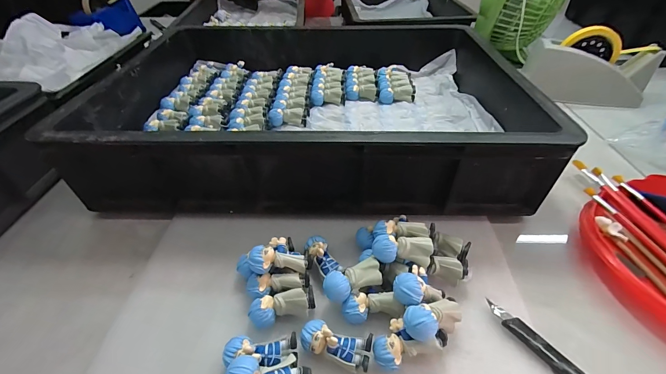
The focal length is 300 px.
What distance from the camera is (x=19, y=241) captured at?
0.37m

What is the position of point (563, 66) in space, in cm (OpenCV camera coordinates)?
(45.8, -24.0, 59.3)

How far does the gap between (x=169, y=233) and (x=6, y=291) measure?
165 millimetres

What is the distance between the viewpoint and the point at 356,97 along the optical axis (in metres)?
0.55

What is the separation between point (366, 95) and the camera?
55.0cm

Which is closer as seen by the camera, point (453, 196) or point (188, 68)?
point (453, 196)

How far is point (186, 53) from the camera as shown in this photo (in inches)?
23.64

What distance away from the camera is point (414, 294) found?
0.854 feet

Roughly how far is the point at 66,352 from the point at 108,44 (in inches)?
26.08

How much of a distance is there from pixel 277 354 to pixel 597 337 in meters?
0.30

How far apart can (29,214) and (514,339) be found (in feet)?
1.96

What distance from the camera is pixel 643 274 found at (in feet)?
1.06

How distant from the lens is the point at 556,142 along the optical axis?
294mm

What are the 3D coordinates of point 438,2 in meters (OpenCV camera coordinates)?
(0.338, -0.591, 0.957)

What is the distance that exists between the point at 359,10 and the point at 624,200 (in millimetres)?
975

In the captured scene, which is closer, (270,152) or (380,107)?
(270,152)

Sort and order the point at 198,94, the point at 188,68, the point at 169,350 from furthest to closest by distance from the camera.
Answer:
1. the point at 188,68
2. the point at 198,94
3. the point at 169,350

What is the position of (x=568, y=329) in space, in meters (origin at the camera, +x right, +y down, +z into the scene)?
(0.225, 0.136, 0.286)

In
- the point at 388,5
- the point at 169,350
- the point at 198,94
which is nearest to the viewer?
the point at 169,350

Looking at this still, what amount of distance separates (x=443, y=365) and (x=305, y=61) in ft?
1.87

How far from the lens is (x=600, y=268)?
331 millimetres

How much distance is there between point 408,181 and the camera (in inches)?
13.93

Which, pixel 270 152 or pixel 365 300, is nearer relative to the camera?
pixel 365 300
